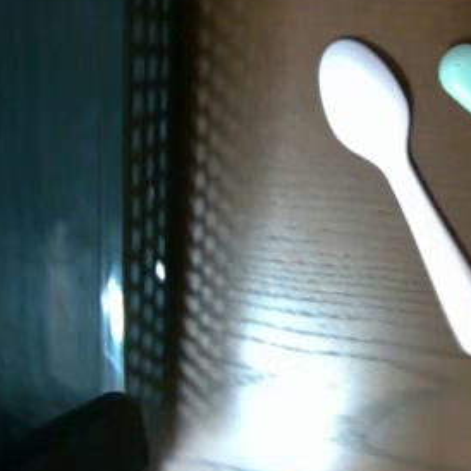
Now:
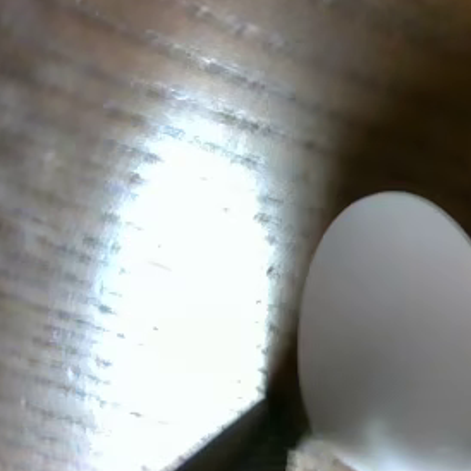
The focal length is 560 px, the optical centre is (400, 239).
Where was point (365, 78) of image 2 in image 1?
[318, 8]
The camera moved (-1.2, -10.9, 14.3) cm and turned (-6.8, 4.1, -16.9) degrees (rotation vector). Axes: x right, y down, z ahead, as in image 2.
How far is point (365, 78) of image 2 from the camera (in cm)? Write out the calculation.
Match in image 1: (318, 8)
Lens distortion: small
With the camera's turn undone = (318, 8) rotated by (6.8, -4.1, 16.9) degrees = (357, -97)
Shift in y = -97 − 78 = -175 px
Pixels from centre = -97 − 239 = -336 px
Depth = (focal length × move down − pixels from centre × move ahead) / shift = (560 × (-10.9) − (-336) × 14.3) / (-175) = (-6104 − (-4804.8)) / (-175) = -1299.2 / (-175) = 7.4 cm
